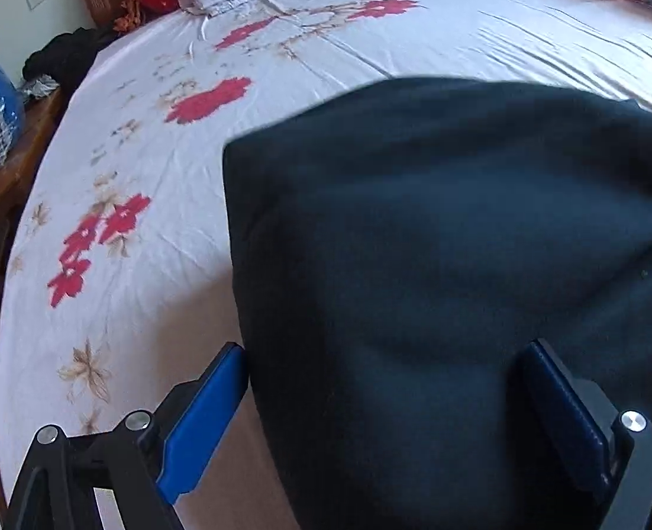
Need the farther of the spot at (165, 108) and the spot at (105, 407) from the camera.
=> the spot at (165, 108)
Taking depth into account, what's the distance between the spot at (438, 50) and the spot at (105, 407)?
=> approximately 0.417 m
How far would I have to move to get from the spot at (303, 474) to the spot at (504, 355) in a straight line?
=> approximately 0.071 m
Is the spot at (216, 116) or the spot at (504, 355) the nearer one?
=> the spot at (504, 355)
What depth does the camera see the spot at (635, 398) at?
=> approximately 0.083 m
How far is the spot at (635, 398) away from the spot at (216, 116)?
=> approximately 0.378 m
